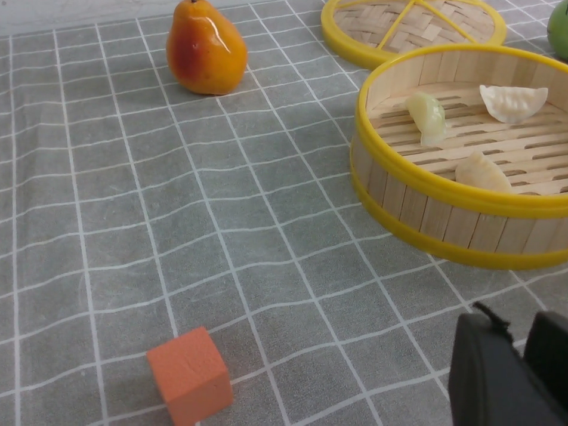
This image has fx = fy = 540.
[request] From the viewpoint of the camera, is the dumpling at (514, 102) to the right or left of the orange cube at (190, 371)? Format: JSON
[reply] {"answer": "right"}
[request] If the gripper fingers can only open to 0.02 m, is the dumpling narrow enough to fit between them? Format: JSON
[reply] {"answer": false}
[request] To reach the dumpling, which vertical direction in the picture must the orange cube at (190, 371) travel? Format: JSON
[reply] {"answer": "up"}
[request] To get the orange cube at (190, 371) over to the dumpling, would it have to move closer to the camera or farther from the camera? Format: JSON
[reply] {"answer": "farther"}
